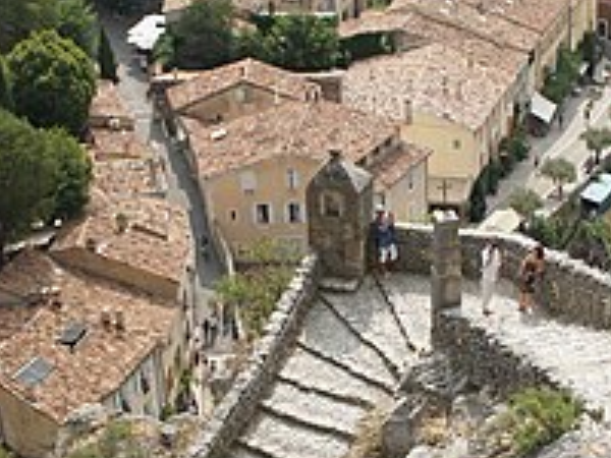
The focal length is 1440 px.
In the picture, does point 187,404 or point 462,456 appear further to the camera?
point 187,404

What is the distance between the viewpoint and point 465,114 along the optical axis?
55230mm

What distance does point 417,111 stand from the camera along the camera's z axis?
54872 millimetres

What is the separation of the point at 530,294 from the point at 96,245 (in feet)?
78.9

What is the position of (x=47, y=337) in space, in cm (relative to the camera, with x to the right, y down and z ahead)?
(-645, 278, 3769)

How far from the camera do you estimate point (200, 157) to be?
4945 cm

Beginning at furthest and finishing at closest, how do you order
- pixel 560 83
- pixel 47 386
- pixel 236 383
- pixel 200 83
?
pixel 560 83
pixel 200 83
pixel 47 386
pixel 236 383

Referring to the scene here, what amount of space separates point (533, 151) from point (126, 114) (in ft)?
56.7

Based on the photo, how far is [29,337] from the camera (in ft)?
123

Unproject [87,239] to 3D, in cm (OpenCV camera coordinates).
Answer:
(-617, 34, 4274)

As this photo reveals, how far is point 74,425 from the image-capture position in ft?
84.9

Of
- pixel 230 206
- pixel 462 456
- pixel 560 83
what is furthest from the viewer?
pixel 560 83

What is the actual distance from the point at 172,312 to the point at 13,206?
6.25 meters

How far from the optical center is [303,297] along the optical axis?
865 inches

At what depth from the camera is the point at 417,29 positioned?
6431 cm

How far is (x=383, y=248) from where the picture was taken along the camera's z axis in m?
22.7

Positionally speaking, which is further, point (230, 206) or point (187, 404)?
point (230, 206)

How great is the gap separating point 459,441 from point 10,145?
91.7 feet

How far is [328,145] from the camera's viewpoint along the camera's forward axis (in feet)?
156

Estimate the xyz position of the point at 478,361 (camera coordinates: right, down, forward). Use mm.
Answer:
(2176, 1677, 18102)

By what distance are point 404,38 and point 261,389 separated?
44.8 metres

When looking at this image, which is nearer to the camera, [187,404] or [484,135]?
[187,404]

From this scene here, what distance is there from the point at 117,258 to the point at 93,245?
113 cm
